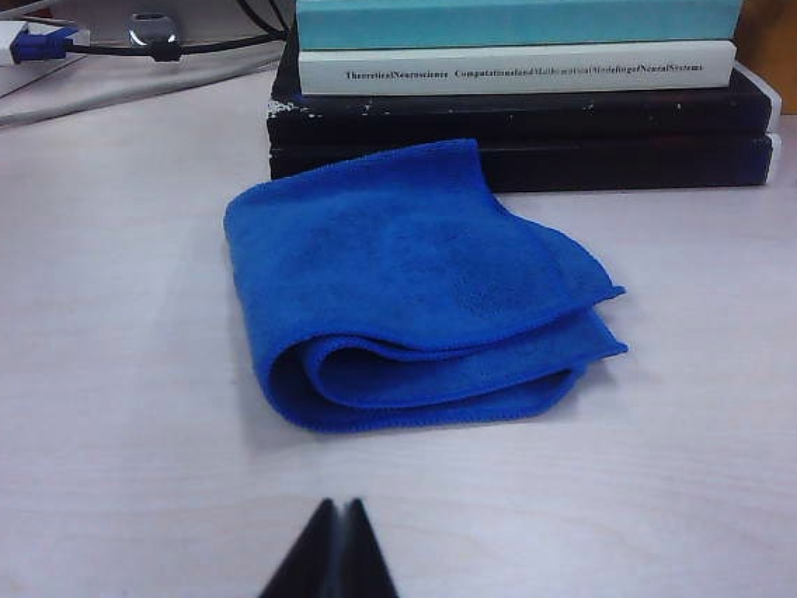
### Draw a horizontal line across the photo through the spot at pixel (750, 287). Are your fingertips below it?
yes

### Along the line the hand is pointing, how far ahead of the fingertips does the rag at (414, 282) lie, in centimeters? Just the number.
18.2

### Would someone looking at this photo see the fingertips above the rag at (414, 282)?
no

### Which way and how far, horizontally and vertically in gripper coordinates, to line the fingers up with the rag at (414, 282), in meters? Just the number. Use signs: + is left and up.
[-0.012, -0.081]

